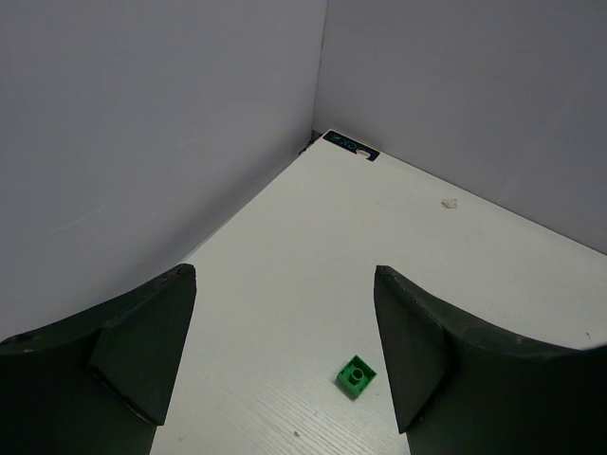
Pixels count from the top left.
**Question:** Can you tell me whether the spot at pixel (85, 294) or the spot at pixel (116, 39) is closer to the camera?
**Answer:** the spot at pixel (116, 39)

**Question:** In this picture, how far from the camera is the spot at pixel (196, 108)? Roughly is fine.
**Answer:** 45 centimetres

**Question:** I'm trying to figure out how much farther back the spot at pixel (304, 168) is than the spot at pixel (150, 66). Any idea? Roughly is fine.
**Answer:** 29 centimetres

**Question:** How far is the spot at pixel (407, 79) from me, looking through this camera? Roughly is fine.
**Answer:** 59 centimetres

